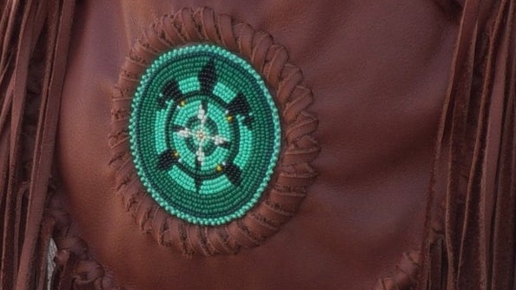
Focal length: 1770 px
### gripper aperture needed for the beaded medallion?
To grasp the beaded medallion, the gripper must open about 0.061 metres.

